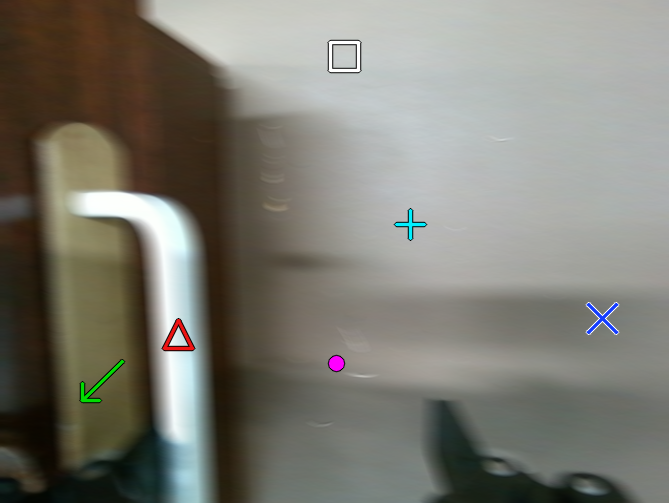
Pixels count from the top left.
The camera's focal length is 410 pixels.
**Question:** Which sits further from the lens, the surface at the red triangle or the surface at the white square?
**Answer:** The surface at the white square

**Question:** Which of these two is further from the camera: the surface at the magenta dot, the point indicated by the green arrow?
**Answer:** The surface at the magenta dot

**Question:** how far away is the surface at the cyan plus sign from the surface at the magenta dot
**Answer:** About 104mm

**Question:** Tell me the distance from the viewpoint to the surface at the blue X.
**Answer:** About 224mm

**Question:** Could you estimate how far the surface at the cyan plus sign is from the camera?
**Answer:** About 247mm

